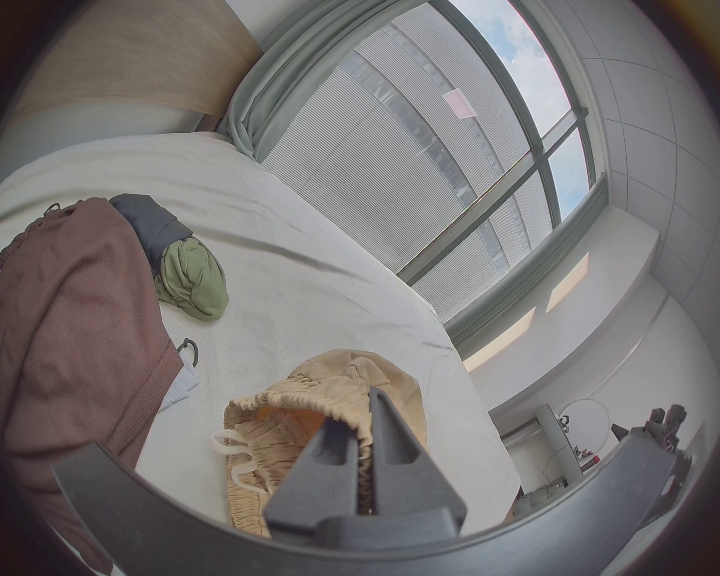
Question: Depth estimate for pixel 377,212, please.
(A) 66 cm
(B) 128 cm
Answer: B

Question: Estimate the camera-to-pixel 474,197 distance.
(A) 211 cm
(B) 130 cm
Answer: B

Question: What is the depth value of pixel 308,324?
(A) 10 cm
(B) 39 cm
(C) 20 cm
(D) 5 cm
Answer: B

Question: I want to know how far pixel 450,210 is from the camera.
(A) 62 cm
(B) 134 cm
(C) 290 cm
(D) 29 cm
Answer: B

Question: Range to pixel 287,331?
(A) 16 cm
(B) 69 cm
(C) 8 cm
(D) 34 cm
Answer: D

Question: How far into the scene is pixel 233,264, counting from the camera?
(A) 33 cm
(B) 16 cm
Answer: A

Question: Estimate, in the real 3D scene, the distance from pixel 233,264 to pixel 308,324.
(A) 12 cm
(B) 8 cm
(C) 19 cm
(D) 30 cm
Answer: C

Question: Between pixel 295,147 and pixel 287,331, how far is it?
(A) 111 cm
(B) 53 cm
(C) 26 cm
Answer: A

